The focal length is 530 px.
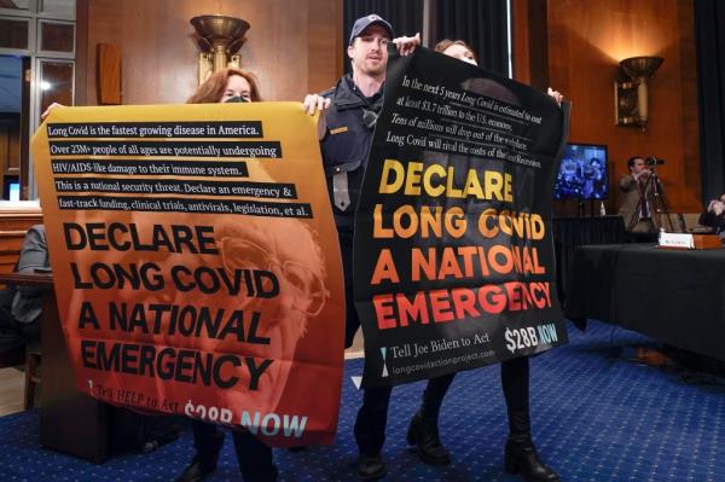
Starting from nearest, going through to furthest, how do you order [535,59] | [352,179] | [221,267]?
[221,267]
[352,179]
[535,59]

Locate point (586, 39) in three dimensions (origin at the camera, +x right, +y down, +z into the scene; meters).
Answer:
(2.51, -2.26, 5.96)

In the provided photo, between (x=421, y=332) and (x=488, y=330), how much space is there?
20 centimetres

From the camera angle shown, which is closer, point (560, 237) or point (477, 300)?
point (477, 300)

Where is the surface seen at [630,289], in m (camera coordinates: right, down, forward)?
(1.39, 0.25, 2.78)

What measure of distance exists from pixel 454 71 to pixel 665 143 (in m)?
6.16

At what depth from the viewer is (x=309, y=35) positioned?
18.5 feet

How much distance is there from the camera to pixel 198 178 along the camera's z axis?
104 cm

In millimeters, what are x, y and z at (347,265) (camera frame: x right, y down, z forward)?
(-41, 65, 1434)

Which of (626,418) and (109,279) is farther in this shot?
(626,418)

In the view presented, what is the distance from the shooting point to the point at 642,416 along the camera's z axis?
2.21 meters

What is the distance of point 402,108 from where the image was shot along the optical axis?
1.07 metres

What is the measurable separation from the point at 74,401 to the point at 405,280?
1469 millimetres

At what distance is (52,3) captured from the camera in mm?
5660

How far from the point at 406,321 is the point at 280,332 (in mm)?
256

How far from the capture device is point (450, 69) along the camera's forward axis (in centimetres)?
113

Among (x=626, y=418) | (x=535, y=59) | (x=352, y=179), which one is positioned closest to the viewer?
(x=352, y=179)

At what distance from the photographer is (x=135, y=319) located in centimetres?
107

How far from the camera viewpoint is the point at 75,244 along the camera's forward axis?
1.11 metres

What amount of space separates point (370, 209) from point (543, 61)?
554cm

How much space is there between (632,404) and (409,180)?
190cm

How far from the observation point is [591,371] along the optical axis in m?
2.97

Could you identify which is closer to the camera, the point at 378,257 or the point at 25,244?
the point at 378,257
